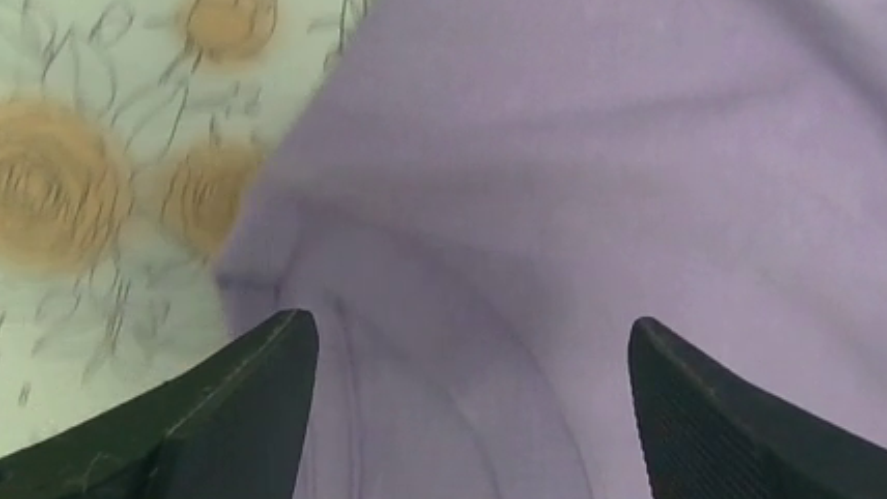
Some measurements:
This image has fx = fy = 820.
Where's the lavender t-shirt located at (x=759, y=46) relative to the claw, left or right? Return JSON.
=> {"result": "right"}
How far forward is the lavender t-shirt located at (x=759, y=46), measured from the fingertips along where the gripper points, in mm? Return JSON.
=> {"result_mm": 64}
